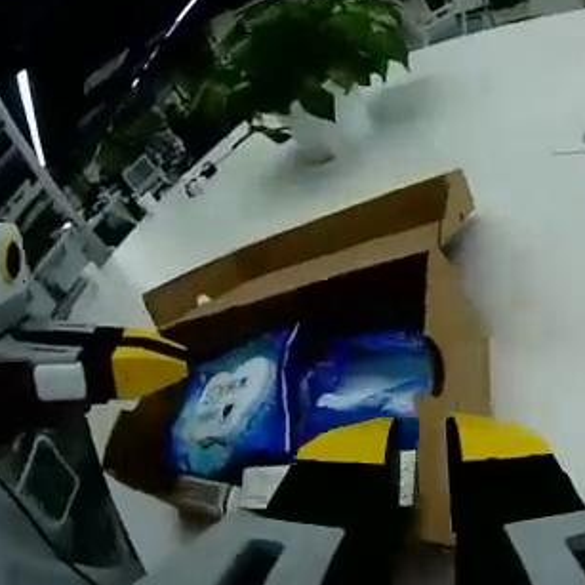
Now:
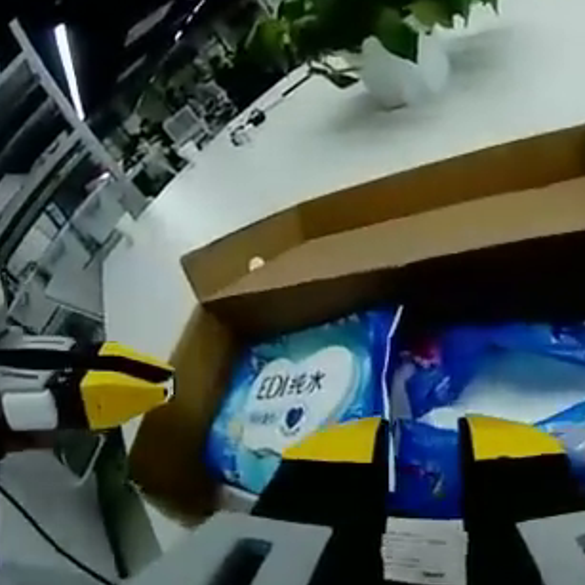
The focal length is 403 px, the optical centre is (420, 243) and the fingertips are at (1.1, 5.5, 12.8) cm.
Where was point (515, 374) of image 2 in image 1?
[381, 368]
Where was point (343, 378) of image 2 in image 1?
[260, 379]
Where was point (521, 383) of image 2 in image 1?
[385, 375]
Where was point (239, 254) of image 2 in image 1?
[189, 292]
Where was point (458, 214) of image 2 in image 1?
[354, 252]
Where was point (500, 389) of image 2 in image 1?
[372, 380]
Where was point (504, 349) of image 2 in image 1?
[370, 350]
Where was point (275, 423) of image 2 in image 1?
[215, 419]
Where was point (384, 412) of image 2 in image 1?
[283, 402]
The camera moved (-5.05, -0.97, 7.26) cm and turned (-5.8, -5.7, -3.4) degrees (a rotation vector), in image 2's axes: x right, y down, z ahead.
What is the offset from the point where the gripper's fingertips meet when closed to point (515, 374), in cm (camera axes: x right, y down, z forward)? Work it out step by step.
In image 1: (381, 368)
Lens distortion: too large to triangulate
Estimated depth ≈ 16.1 cm
Right of the camera ≈ 4.0 cm
Down from the camera ≈ 5.6 cm
Offset = (right, down, depth) - fingertips = (4.0, 5.6, 16.1) - (1.1, 5.5, 12.8) = (2.9, 0.1, 3.3) cm
Is that point where the fingertips would close? no
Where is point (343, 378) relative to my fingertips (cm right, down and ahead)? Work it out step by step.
In image 1: (260, 379)
Lens distortion: too large to triangulate
Estimated depth ≈ 20.6 cm
Right of the camera ≈ -4.1 cm
Down from the camera ≈ 7.3 cm
Offset = (right, down, depth) - fingertips = (-4.1, 7.3, 20.6) - (1.1, 5.5, 12.8) = (-5.2, 1.8, 7.8) cm
Is that point where the fingertips would close? no
